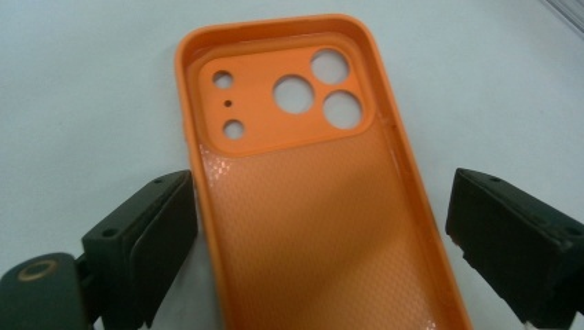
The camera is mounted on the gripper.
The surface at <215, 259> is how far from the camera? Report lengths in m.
Approximately 0.095m.

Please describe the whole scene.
An orange phone case lies on a plain, pale surface, with its open side facing up and round camera cutouts near its top. The dark jaws of a gripper are spread apart on either side of it. The lower end of the case runs out of view at the bottom of the photo.

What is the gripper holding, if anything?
Nothing, its jaws are open.

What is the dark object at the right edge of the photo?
It is one of the gripper's jaws.

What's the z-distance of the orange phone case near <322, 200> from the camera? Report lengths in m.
0.110m, roughly.

